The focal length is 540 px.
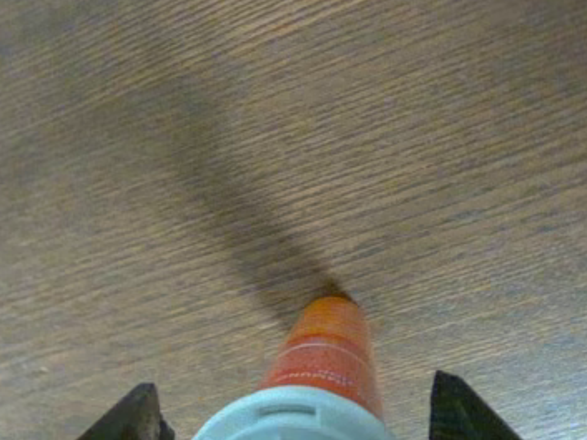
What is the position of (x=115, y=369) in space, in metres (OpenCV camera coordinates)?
(-0.071, 0.060, 0.213)

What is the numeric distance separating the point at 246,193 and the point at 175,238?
0.034 metres

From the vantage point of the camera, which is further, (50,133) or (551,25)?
(50,133)

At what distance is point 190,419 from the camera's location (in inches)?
8.26

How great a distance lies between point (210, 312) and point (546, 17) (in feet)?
0.546

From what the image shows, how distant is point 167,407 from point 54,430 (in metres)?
0.050

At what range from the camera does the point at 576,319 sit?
0.195m

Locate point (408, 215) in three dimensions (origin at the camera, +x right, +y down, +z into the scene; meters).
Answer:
(0.042, -0.002, 0.202)

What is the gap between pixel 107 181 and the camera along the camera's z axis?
8.47 inches

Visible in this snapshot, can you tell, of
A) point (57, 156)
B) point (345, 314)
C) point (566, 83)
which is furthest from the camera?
point (57, 156)

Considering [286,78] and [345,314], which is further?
[286,78]

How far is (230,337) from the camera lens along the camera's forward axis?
20.9 centimetres

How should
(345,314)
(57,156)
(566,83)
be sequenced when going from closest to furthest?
(345,314) < (566,83) < (57,156)

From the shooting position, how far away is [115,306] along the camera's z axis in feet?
0.701

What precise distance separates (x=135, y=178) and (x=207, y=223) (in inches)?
1.36

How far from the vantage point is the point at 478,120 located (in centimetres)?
20.0

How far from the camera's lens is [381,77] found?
204 mm

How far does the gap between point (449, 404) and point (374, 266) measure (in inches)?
4.73

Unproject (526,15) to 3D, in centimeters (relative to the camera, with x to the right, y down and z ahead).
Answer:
(8.5, -7.5, 19.9)

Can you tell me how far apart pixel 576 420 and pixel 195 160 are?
0.169 m

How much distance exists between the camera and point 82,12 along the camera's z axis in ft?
0.714

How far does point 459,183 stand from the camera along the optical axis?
0.657ft

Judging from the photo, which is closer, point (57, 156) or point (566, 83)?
point (566, 83)
